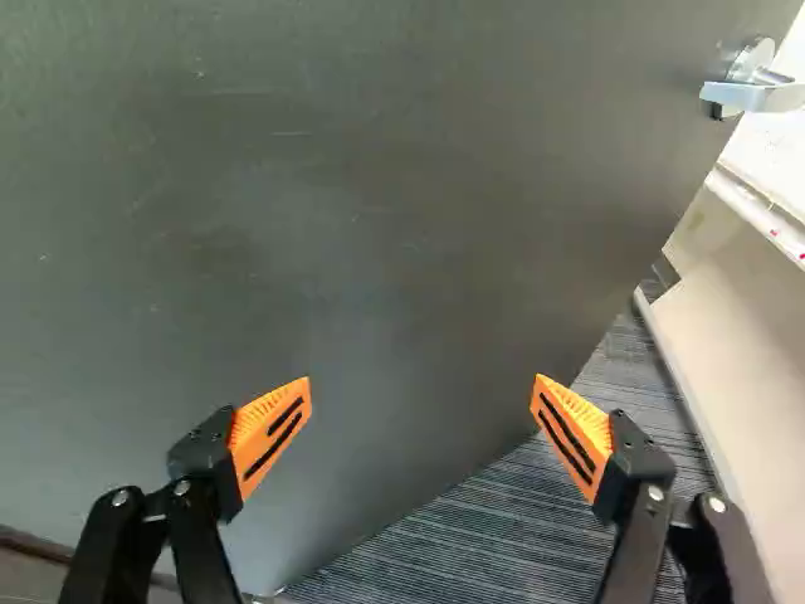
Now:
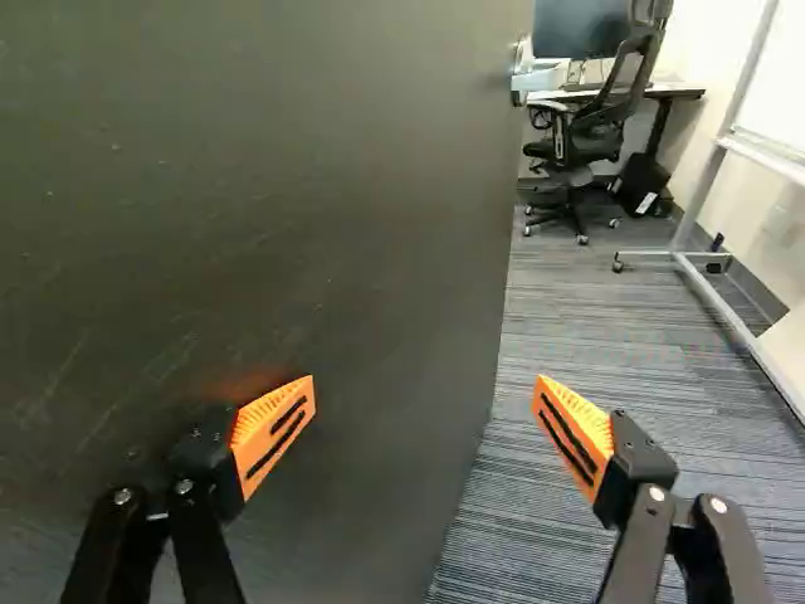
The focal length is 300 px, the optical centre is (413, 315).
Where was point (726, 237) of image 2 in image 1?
hidden
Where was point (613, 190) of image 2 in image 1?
hidden
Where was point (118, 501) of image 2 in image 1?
on the gripper
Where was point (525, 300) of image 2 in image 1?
hidden
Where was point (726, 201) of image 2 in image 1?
hidden
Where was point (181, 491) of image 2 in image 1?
on the gripper
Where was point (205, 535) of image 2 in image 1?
on the gripper
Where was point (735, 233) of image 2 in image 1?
hidden
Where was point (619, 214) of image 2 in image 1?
hidden
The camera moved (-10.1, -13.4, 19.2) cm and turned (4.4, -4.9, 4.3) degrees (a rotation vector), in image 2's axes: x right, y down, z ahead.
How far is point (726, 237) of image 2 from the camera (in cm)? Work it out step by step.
In image 1: hidden, so can't triangulate
Depth by eye ≈ 162.2 cm
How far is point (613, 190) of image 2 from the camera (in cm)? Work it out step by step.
In image 1: hidden, so can't triangulate
Depth by eye ≈ 253.2 cm
